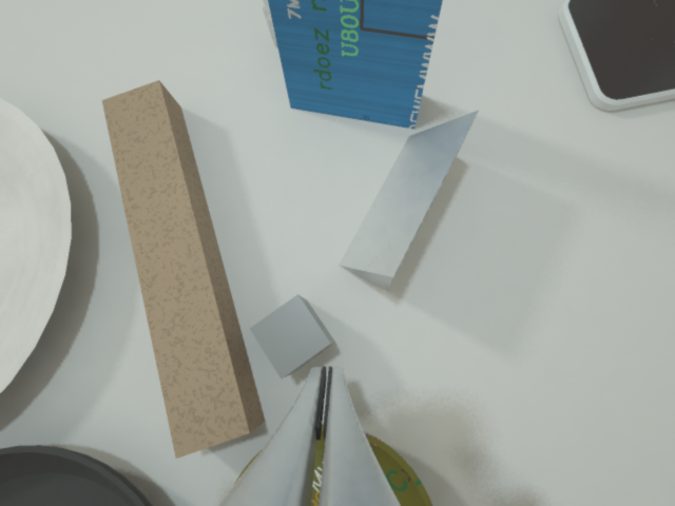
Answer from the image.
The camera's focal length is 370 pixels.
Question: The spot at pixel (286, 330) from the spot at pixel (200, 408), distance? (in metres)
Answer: 0.051

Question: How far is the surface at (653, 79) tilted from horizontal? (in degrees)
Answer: 0

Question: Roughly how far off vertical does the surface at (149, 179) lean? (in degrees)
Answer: 90

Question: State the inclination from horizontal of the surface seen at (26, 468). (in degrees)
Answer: 34

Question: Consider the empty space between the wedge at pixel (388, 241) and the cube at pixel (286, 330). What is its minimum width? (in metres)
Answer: 0.025

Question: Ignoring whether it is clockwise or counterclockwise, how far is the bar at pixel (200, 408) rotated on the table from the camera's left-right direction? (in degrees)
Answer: 71

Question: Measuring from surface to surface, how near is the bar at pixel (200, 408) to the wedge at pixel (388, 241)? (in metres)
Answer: 0.060

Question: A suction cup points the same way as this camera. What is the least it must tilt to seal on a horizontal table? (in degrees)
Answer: 14

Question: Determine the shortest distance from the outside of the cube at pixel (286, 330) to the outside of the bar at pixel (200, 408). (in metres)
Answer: 0.012

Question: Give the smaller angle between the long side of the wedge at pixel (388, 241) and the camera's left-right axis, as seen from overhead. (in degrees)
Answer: 62

